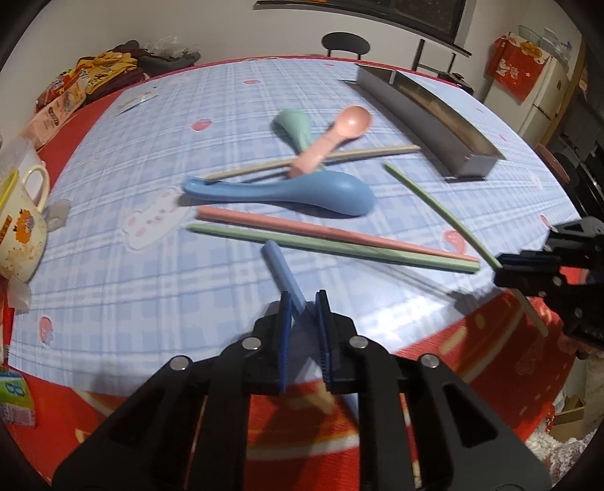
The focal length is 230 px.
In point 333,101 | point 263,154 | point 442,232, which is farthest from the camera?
point 333,101

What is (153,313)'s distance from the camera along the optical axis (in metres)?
0.118

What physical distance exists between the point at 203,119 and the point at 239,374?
280 millimetres

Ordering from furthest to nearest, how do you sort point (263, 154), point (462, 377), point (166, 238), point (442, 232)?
point (263, 154) → point (442, 232) → point (166, 238) → point (462, 377)

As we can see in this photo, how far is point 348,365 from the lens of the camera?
71 millimetres

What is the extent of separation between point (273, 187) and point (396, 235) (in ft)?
0.322

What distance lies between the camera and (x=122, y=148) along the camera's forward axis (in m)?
0.209

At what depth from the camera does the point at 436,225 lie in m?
0.173

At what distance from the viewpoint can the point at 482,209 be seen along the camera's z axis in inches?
7.64

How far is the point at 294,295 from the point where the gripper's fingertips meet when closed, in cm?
0.6

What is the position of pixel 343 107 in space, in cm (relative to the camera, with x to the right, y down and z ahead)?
(5.7, -18.6, 27.8)

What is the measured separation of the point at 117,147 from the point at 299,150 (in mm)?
238

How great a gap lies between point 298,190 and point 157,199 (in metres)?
0.118

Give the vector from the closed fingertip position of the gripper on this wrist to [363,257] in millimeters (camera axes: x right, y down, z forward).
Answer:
(41, -25, 21)

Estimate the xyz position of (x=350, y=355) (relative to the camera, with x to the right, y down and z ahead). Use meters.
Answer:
(0.017, 0.040, 0.075)

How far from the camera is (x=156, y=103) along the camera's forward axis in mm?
277

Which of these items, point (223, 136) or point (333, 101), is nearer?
point (223, 136)

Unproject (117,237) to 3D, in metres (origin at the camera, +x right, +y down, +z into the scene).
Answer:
(-0.147, -0.004, 0.143)

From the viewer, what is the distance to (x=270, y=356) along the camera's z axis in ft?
0.244

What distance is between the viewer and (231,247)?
14.8cm

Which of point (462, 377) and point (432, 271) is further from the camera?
point (432, 271)

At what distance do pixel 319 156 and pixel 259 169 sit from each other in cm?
4.9

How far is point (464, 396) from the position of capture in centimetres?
4.6

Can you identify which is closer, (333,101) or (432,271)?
(432,271)

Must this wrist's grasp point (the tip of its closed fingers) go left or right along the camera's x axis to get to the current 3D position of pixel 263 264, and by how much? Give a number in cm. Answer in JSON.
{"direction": "left", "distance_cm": 2.4}

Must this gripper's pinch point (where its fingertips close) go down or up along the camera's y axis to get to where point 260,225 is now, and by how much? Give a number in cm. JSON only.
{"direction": "up", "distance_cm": 4.7}

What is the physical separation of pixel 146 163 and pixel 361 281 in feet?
0.753
